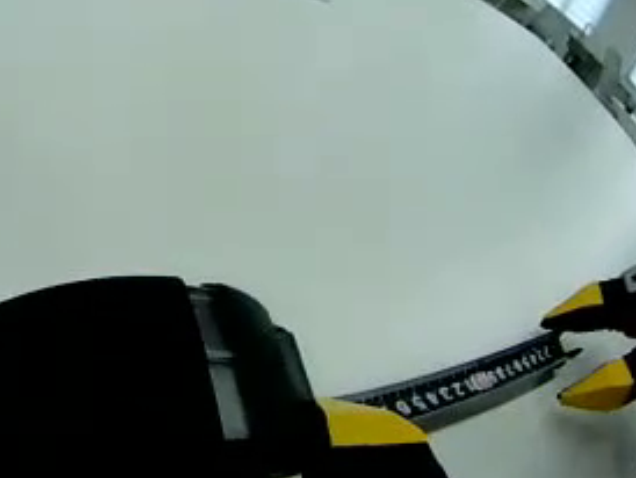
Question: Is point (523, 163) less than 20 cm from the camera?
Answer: No

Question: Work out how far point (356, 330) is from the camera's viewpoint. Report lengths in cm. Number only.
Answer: 22.1

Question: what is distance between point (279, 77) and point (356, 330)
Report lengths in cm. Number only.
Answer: 19.1

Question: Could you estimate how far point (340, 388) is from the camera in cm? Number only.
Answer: 19.7

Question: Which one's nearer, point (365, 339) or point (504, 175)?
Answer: point (365, 339)

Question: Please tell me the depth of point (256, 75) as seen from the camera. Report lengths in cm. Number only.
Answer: 31.6

